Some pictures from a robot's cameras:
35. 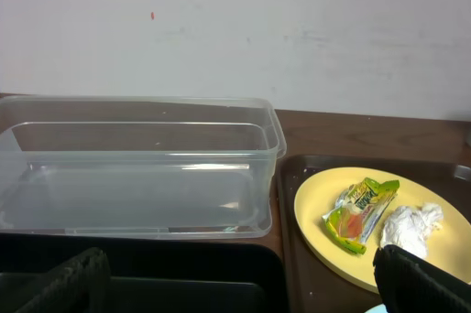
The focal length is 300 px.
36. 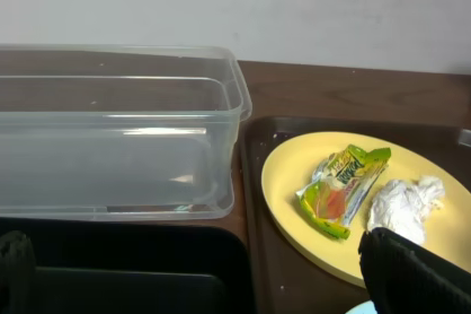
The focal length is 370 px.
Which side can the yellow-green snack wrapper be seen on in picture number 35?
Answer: right
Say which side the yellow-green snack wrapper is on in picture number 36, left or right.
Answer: right
